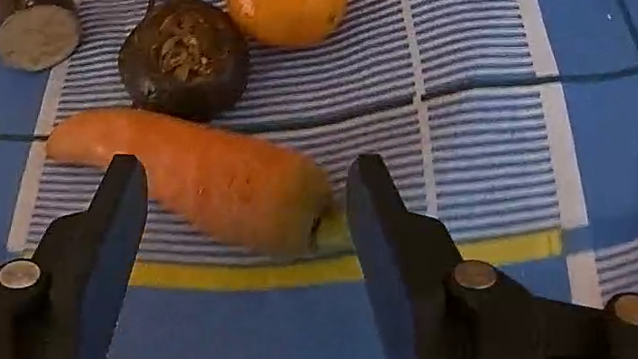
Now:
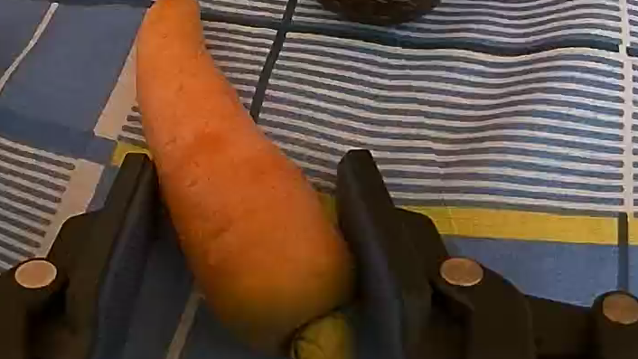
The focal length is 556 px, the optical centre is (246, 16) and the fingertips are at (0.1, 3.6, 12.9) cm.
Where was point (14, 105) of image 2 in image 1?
out of view
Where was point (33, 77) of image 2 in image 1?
out of view
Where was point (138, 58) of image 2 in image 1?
[31, 177]
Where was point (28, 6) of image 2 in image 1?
out of view
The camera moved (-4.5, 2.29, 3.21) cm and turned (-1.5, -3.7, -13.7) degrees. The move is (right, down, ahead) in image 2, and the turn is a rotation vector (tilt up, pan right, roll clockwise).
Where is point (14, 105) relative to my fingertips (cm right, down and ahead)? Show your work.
Same point in image 1: out of view, so can't triangulate
Depth ≈ 14.7 cm
Right of the camera ≈ -6.6 cm
Down from the camera ≈ 2.5 cm
From the fingertips = (right, down, depth) - fingertips = (-6.6, 2.5, 14.7) - (0.1, 3.6, 12.9) = (-6.7, -1.1, 1.8) cm
If I closed now, would that point be between the fingertips? no
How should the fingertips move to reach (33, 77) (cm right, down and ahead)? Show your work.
Same point in image 1: out of view, so can't triangulate
Depth ≈ 15.2 cm
Right of the camera ≈ -6.1 cm
Down from the camera ≈ 1.8 cm
From the fingertips = (right, down, depth) - fingertips = (-6.1, 1.8, 15.2) - (0.1, 3.6, 12.9) = (-6.2, -1.8, 2.3) cm
If I closed now, would that point be between the fingertips? no
